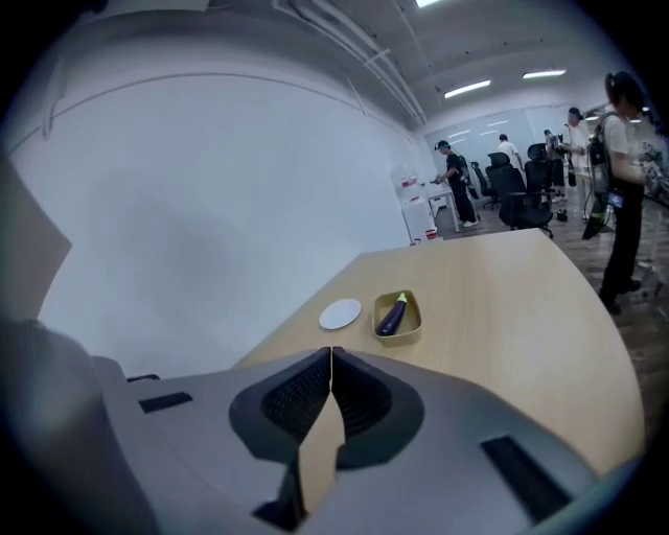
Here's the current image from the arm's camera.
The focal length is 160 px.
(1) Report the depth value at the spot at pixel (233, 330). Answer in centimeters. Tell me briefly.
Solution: Depth: 50.4 cm.
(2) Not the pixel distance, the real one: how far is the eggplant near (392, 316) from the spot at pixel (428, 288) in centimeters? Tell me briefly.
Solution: Looks like 18.3 cm.
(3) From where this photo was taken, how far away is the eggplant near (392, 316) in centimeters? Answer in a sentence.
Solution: It's about 36.3 cm away.
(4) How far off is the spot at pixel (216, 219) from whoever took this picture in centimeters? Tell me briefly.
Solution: Estimated at 48.9 cm.
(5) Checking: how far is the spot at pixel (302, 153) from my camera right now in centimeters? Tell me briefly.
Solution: Estimated at 78.1 cm.
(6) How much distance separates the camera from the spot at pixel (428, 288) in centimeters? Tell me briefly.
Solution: Depth: 45.2 cm.
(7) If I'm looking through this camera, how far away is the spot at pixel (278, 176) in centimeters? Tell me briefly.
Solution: 67.4 cm, roughly.
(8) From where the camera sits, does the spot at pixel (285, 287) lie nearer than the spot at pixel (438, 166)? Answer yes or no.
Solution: Yes
